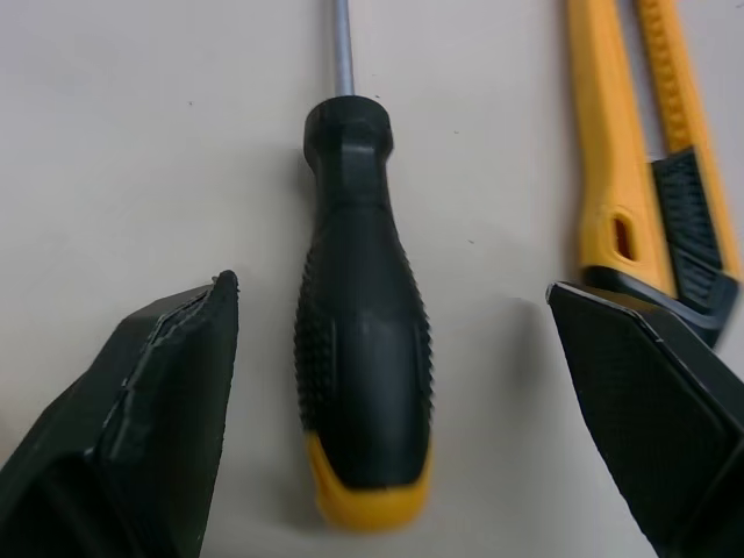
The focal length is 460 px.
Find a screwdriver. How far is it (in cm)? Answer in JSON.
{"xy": [363, 340], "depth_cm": 7.8}
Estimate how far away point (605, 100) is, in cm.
12.3
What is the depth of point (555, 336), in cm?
10.7
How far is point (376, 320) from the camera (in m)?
0.080
